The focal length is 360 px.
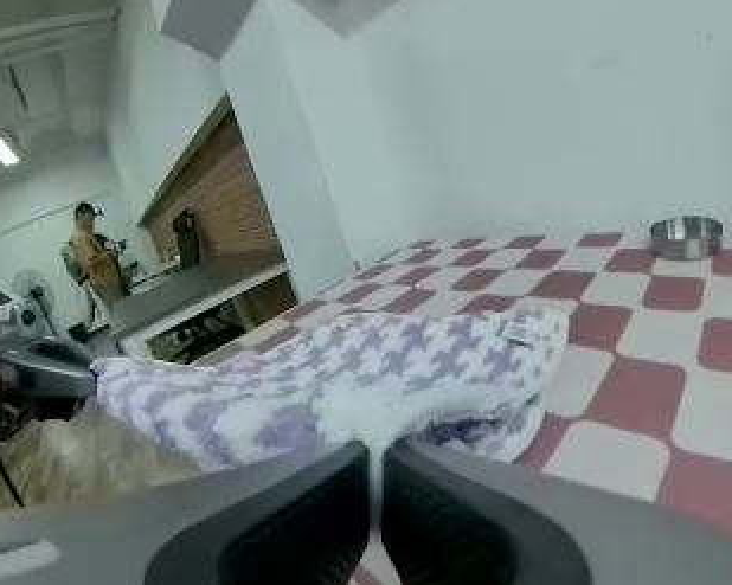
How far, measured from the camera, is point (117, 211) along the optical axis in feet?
15.614

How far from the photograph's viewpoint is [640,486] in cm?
16.7

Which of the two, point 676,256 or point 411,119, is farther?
point 411,119

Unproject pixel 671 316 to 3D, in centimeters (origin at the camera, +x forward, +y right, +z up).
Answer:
(28.8, 30.2, -2.8)

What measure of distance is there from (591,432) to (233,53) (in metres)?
1.202

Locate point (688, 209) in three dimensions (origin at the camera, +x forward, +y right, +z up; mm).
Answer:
(444, 519, 126)

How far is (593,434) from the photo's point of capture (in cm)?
21.7

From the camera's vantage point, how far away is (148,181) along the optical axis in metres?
2.933

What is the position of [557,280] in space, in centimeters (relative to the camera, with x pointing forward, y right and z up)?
(44.8, 26.1, 1.4)

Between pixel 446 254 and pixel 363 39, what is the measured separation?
1.907 feet

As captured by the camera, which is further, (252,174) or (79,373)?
(252,174)

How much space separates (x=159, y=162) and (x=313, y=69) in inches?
83.85

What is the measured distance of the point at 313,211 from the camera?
93.7 cm

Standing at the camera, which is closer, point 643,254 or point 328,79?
point 643,254

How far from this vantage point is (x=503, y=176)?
67.9cm

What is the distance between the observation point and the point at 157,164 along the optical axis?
2.420 metres

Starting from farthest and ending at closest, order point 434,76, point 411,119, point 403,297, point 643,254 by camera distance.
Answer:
1. point 411,119
2. point 434,76
3. point 403,297
4. point 643,254

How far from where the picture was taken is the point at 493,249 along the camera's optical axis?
2.121ft

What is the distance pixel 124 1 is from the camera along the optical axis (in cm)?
170.9

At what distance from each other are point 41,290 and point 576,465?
21.061 feet

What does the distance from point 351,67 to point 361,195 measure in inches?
13.57

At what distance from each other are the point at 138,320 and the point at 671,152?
156.5 centimetres

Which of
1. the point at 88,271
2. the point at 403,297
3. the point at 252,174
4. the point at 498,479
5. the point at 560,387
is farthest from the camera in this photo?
the point at 88,271
